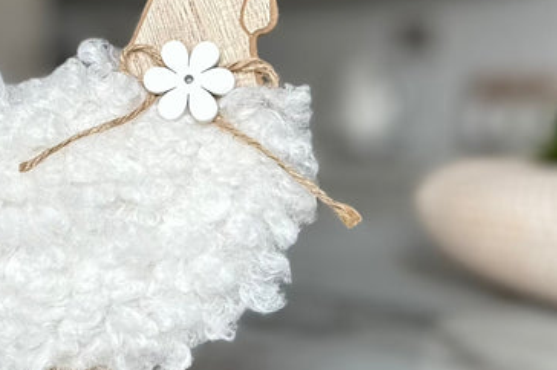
Report the depth value at the decorative wooden chicken. Report lengths in centimeters. Number only.
52.2
How far does the camera sit from the twine bow? Report lengths in centimeters. Number only.
53.0
